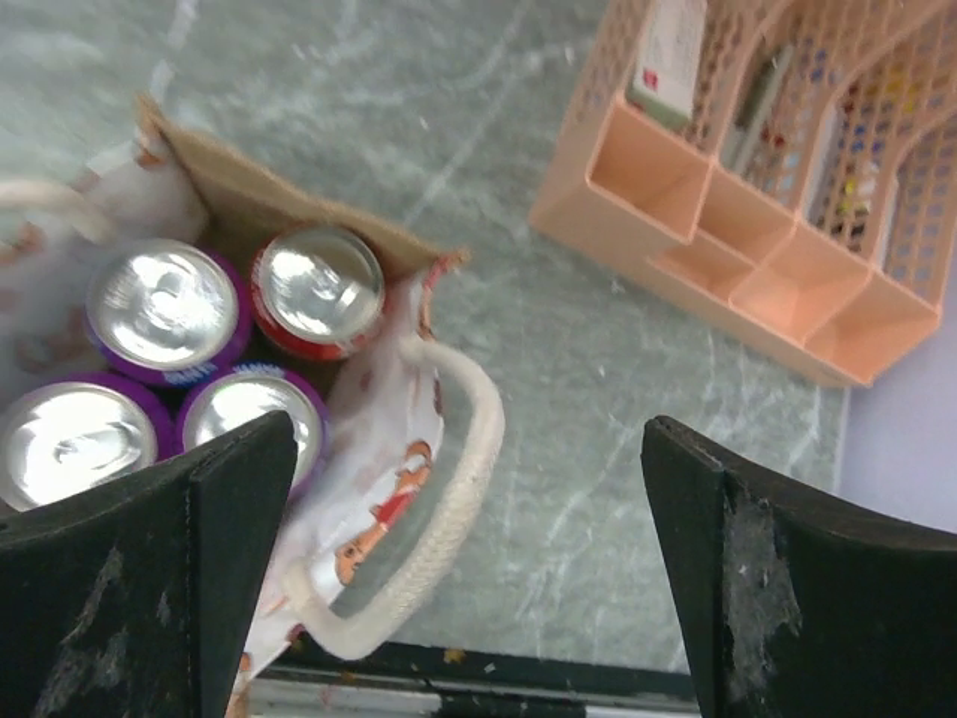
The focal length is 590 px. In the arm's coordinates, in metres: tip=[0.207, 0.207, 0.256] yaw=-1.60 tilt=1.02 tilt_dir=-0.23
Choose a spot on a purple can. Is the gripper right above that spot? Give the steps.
Purple can: at (84, 430)
Spot straight below the gripper: (387, 418)
Error right in the picture ≈ -0.124 m
Error up in the picture ≈ -0.006 m
Picture right, in the arm's axes = (cos(yaw), sin(yaw)) = (cos(-1.60), sin(-1.60)) = (-0.029, -1.000)
Picture up, in the arm's axes = (-sin(yaw), cos(yaw)) = (1.000, -0.029)
Move = error right * picture right + error up * picture up = -0.124 * (-0.029, -1.000) + (-0.006) * (1.000, -0.029) = (-0.002, 0.124) m
New position = tip + move = (0.207, 0.207) + (-0.002, 0.124) = (0.205, 0.331) m
Distance to move = sqrt((-0.002)^2 + 0.124^2) = 0.124 m
Lined up (within 0.02 m)? 0.124 >= 0.02, so no
